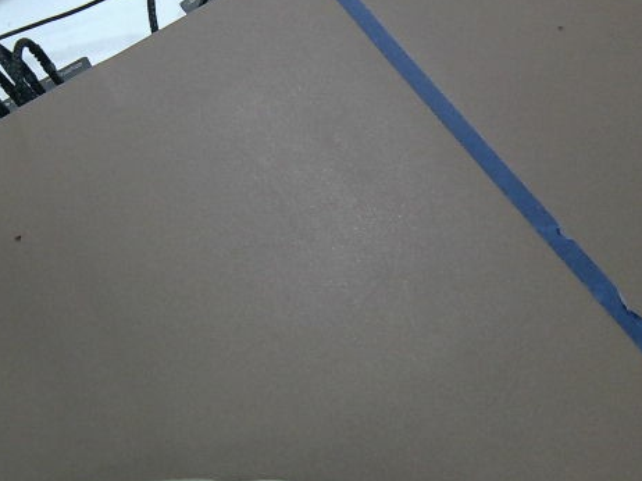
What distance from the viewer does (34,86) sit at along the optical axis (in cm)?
43.7

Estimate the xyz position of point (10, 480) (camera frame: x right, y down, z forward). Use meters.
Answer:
(-0.133, 0.103, 0.267)

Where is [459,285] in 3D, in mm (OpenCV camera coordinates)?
(60, 20, 282)

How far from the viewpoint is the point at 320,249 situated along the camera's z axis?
0.977 ft

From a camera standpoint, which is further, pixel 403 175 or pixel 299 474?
pixel 403 175

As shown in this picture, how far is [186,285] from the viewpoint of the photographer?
298mm

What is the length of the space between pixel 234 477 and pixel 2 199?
193mm

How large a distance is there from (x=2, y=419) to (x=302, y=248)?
0.509ft

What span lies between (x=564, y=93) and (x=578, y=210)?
6.4 cm

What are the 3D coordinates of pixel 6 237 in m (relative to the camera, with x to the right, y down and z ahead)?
(-0.160, -0.002, 0.323)

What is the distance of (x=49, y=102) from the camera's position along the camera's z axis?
0.359 meters

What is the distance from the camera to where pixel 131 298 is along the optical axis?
0.298 m

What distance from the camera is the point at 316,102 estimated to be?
33.6 cm

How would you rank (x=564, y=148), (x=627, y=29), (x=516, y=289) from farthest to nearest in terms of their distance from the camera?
(x=627, y=29) > (x=564, y=148) > (x=516, y=289)

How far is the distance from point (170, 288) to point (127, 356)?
0.037 m

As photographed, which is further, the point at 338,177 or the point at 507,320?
the point at 338,177

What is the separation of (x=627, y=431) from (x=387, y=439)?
92 millimetres

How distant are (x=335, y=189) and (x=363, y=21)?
10.6cm

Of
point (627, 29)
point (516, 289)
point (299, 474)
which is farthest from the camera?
point (627, 29)

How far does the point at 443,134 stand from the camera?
0.317 metres

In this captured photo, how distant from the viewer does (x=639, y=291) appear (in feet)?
0.889

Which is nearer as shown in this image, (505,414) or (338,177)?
(505,414)

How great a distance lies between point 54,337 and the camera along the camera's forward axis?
0.965ft
